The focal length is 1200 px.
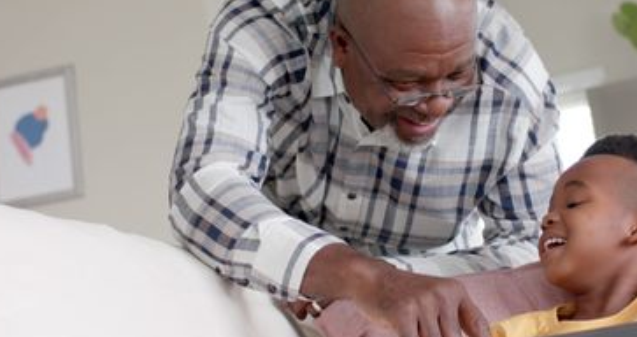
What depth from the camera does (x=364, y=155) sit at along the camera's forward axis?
1665 mm

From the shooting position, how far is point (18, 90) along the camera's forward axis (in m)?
3.97

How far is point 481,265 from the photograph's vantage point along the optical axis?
1.61 metres

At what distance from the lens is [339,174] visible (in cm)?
168

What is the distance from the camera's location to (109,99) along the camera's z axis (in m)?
3.86

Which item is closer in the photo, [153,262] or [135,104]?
[153,262]

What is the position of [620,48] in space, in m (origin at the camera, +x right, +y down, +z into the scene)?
(1.65, -0.66, 6.52)

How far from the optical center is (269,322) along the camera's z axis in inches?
53.9

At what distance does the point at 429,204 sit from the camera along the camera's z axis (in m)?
1.68

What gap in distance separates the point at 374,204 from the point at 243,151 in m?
0.27

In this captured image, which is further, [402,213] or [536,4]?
[536,4]

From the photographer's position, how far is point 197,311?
3.99ft

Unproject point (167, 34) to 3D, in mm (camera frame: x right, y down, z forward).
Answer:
(-468, -417, 3783)

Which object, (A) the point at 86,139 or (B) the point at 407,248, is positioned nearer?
(B) the point at 407,248

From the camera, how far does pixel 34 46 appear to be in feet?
13.1

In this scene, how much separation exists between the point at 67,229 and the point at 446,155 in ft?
2.19

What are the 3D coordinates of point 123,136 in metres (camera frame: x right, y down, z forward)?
(-0.61, -0.10, 3.81)

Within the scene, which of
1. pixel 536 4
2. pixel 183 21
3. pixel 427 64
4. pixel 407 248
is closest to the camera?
pixel 427 64

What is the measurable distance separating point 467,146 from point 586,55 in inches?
201

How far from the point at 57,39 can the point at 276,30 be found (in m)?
2.44

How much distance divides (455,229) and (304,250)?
1.68 ft

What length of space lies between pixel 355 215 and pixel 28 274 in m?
0.74

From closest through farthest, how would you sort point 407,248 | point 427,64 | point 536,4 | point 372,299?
point 372,299, point 427,64, point 407,248, point 536,4
